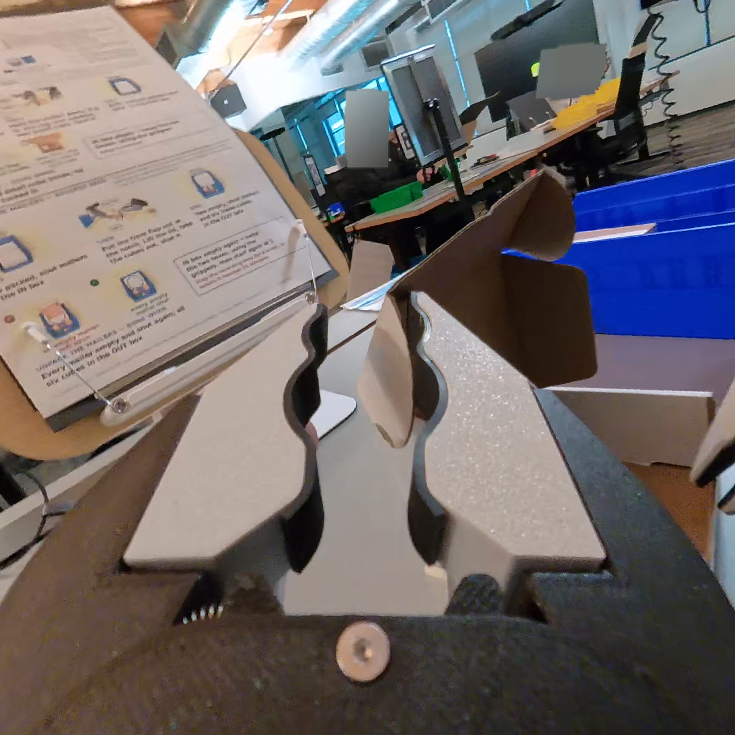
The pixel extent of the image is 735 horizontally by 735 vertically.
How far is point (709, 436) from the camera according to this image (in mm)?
202

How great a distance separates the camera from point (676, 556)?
65 millimetres

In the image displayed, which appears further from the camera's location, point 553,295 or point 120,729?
point 553,295

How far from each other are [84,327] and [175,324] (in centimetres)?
6.7

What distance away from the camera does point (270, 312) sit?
41.7 centimetres

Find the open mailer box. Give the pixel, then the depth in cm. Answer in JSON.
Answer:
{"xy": [632, 422], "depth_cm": 27.7}

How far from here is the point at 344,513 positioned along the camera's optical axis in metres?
0.356

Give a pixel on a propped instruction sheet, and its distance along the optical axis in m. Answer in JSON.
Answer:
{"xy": [72, 192], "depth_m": 0.386}

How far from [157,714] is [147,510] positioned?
0.100ft

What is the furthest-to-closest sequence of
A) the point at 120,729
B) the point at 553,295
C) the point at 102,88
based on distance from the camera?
the point at 102,88
the point at 553,295
the point at 120,729

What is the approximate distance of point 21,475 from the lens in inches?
111.48

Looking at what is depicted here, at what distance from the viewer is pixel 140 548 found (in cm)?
6.6

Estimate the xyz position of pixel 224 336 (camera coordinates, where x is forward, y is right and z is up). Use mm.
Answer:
(400, -128, 29)

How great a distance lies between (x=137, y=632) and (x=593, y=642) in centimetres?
5.6

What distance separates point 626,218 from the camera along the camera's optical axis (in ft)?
1.799

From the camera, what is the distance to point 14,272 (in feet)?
1.148

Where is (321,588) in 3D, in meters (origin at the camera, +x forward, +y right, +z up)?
(0.300, -0.030, -0.145)

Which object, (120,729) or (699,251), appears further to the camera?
(699,251)

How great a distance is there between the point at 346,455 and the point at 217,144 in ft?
1.136
